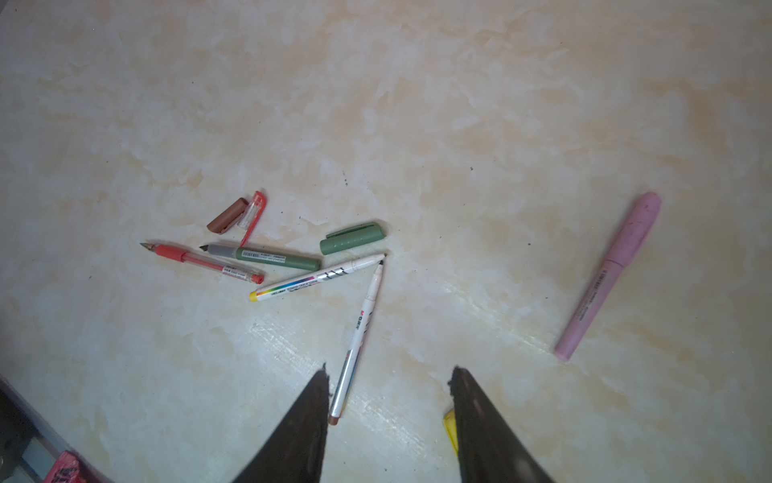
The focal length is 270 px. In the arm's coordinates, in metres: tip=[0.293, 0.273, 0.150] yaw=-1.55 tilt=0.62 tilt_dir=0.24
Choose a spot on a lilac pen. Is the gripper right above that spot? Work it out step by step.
Lilac pen: pixel (607, 276)
Going straight down, the gripper lands at: (412, 315)
Offset right in the picture ~ 0.149 m
Offset up in the picture ~ 0.030 m
Picture right, in the arm's axes = (cos(yaw), sin(yaw)) = (cos(-1.55), sin(-1.55)) = (0.021, -1.000)
Picture up, in the arm's axes = (-sin(yaw), cos(yaw)) = (1.000, 0.021)
Move = offset right * picture right + offset up * picture up = 0.149 * (0.021, -1.000) + 0.030 * (1.000, 0.021) = (0.033, -0.148) m
New position = tip + move = (0.293, 0.273) + (0.033, -0.148) = (0.326, 0.125) m
Length of the move = sqrt(0.033**2 + (-0.148)**2) = 0.152 m
Lined up (within 0.02 m)? 0.152 >= 0.02, so no
